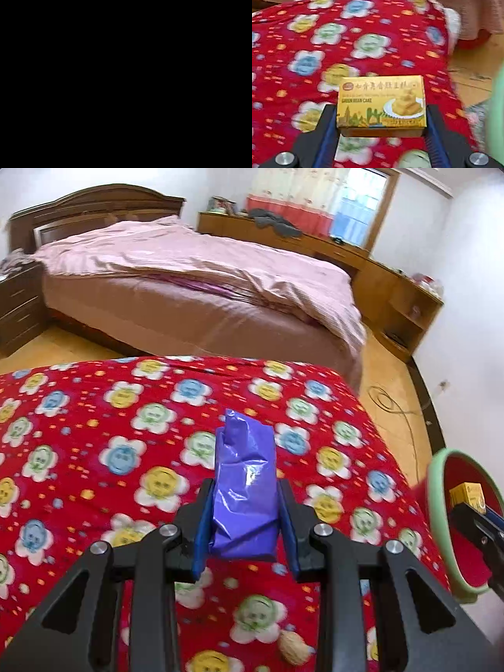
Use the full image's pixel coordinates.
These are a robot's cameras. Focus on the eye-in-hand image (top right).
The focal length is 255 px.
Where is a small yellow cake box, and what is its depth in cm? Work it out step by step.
Pixel: (382, 105)
Endpoints: (336, 106), (425, 106)
Apparent size = 425 - 336 = 89 px
Actual size ≈ 4.1 cm
Distance = focal length × actual size / apparent size = 255 × 4.1 / 89 = 11.7 cm
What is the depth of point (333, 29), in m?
0.310
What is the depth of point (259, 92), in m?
0.255
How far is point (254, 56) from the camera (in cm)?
29.8
